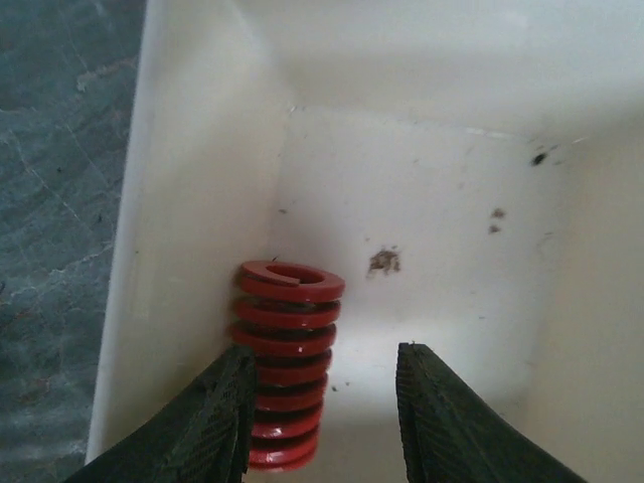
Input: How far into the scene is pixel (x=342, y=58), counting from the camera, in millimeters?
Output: 95
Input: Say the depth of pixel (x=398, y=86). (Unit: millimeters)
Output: 104
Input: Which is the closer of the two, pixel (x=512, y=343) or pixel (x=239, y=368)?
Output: pixel (x=239, y=368)
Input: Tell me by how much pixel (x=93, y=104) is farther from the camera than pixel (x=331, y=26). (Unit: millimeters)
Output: 52
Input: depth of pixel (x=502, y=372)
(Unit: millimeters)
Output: 126
